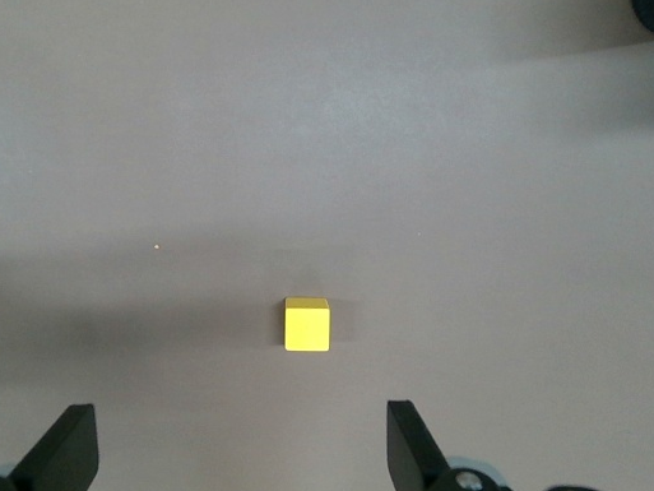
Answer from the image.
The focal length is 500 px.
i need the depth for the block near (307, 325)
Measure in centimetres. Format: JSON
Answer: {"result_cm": 54.0}
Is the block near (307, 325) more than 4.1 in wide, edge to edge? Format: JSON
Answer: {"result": false}
